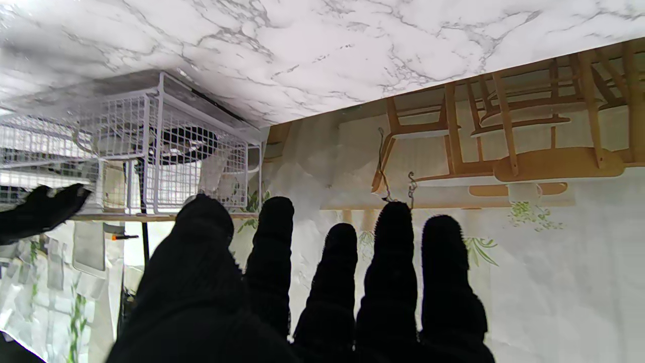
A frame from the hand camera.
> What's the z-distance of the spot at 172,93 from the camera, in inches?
15.1 inches
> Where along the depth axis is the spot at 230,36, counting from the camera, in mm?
271 millimeters
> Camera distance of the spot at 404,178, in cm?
62.0 centimeters
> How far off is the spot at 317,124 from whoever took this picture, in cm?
81.5 centimeters
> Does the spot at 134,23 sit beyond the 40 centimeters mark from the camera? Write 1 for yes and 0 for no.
0
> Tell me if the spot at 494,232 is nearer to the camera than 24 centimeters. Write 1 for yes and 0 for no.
0
